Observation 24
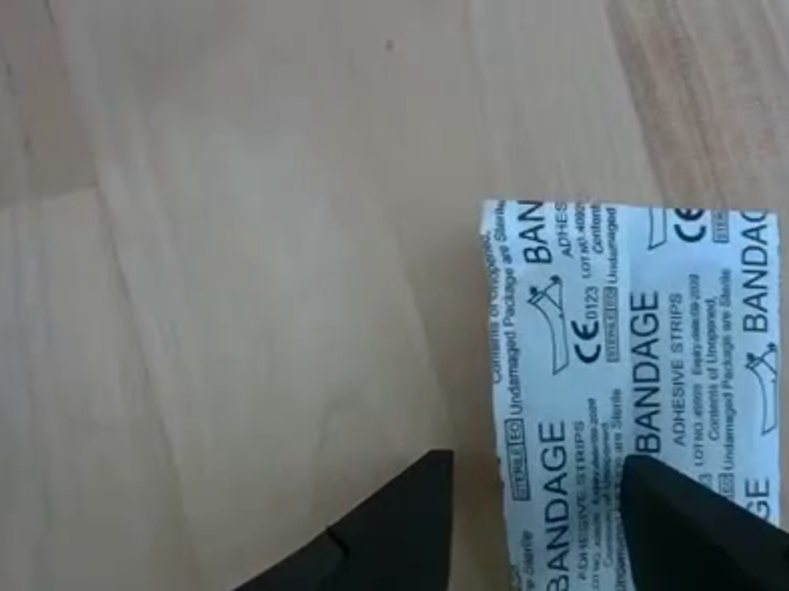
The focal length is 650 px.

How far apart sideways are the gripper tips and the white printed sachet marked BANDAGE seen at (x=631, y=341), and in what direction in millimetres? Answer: 15 right
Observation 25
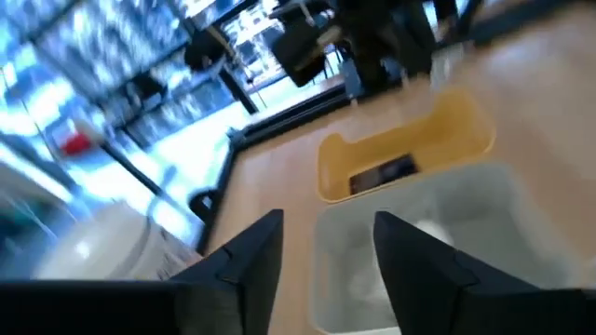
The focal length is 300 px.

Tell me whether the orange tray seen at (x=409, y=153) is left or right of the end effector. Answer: right
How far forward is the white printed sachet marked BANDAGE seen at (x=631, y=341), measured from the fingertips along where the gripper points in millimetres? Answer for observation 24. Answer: 5
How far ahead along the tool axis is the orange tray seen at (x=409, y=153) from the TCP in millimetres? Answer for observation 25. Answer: 335
